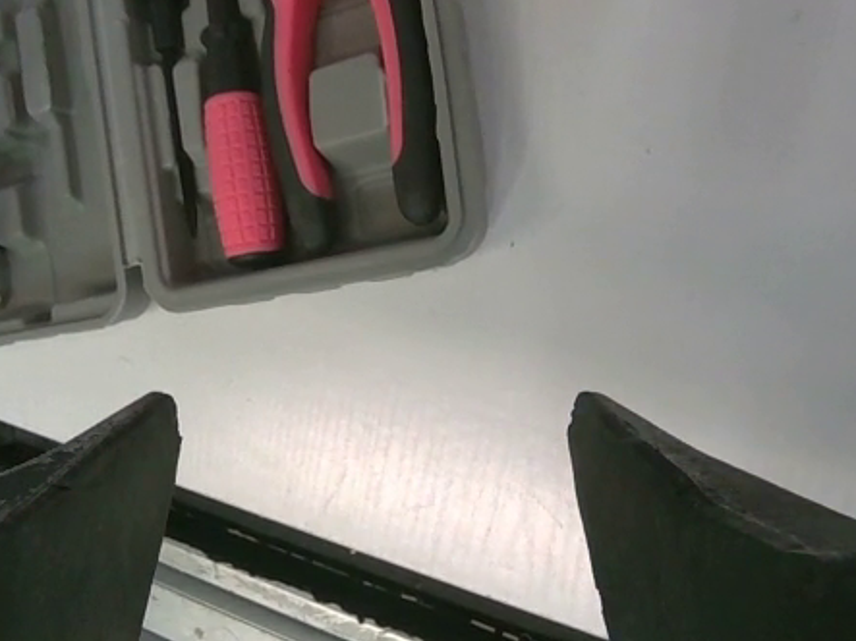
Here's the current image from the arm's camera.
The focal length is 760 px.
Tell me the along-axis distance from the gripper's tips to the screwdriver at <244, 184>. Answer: Approximately 0.104 metres.
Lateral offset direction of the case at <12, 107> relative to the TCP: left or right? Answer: Left.
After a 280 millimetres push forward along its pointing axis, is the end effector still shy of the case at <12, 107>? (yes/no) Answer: No.
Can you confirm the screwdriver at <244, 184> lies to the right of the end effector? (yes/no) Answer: No.
